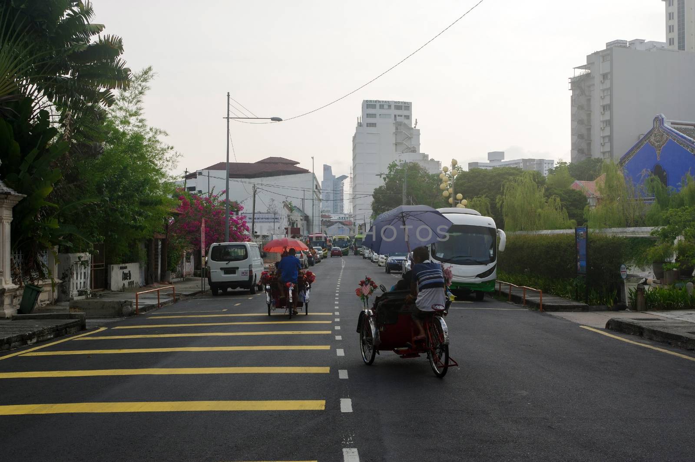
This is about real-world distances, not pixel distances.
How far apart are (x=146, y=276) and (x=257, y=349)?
2225cm

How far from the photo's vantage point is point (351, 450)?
219 inches

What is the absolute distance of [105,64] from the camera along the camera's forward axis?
1930cm

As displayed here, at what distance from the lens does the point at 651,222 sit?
31359 millimetres

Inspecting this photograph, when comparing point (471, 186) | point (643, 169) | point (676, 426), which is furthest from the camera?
point (471, 186)

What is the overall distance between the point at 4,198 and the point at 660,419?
1598 centimetres

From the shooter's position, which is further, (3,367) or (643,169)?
(643,169)

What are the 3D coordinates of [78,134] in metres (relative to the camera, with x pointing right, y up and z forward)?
(-8.71, 3.11, 21.08)

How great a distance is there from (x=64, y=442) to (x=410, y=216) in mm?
10211

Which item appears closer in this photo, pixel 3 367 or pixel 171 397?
pixel 171 397

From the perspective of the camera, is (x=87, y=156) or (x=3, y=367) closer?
(x=3, y=367)

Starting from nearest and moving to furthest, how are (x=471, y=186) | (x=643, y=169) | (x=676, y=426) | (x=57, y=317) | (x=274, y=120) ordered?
(x=676, y=426)
(x=57, y=317)
(x=274, y=120)
(x=643, y=169)
(x=471, y=186)

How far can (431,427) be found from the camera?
6250 millimetres

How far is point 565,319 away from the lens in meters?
16.8

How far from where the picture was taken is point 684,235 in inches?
716

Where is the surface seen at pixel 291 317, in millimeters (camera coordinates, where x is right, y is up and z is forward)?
(-1440, -2218, 16672)

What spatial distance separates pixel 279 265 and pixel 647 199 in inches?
1285

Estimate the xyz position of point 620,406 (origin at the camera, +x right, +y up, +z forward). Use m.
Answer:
(2.98, -1.92, 7.13)

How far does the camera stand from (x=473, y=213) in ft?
83.5

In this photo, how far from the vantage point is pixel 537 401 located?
291 inches

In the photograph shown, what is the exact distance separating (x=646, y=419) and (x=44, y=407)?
643cm

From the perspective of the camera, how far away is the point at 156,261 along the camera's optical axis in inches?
1330

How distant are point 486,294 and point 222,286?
10.6 m
